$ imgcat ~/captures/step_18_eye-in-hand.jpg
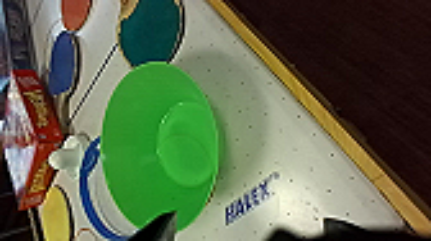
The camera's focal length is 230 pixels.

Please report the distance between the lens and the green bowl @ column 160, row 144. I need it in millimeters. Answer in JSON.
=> {"result_mm": 369}
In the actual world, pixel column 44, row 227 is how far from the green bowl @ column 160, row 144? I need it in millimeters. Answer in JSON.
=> {"result_mm": 558}
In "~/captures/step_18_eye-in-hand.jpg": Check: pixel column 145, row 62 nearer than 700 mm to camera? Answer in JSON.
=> {"result": true}
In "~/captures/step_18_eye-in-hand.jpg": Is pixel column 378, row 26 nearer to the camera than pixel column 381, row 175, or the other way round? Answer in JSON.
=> {"result": "pixel column 381, row 175"}
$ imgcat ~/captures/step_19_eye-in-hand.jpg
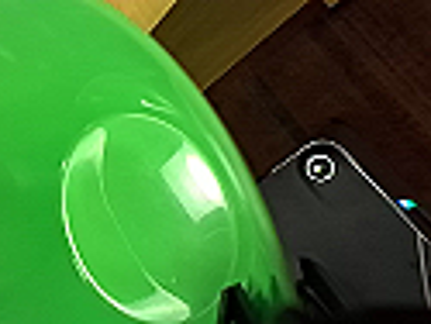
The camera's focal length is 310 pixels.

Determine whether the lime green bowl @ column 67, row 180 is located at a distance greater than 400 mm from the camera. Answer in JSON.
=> {"result": false}
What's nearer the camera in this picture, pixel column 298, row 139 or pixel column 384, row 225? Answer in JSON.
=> {"result": "pixel column 384, row 225"}
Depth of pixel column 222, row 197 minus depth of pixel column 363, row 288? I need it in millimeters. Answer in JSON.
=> {"result_mm": -456}
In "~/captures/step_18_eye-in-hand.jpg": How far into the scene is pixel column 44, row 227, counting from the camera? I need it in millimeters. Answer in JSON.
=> {"result_mm": 658}
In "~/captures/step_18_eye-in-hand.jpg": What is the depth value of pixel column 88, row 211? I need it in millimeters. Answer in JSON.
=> {"result_mm": 469}
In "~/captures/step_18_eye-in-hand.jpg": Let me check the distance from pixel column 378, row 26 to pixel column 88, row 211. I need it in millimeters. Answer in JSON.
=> {"result_mm": 1036}
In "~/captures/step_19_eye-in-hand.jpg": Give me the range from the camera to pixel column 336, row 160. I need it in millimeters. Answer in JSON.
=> {"result_mm": 616}
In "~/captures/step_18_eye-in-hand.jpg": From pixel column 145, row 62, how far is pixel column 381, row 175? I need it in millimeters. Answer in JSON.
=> {"result_mm": 355}
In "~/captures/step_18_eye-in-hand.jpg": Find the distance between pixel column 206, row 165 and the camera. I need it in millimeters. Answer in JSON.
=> {"result_mm": 317}
